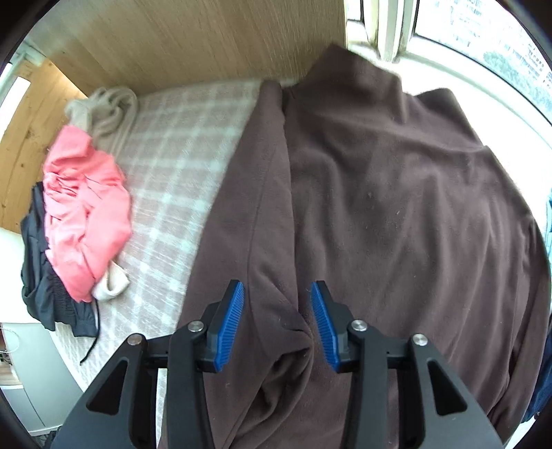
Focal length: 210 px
Out of pixel column 422, row 207 and pixel column 210, row 171, which one is the farther away?
Answer: Pixel column 210, row 171 is deeper.
Out of pixel column 397, row 112 and pixel column 185, row 143, which one is the farther away?
Answer: Pixel column 185, row 143 is deeper.
Out of pixel column 374, row 314 and pixel column 183, row 190, which one is the farther away?
Answer: Pixel column 183, row 190 is deeper.
Camera distance of pixel column 232, row 200?
Answer: Somewhere near 17.4 centimeters.
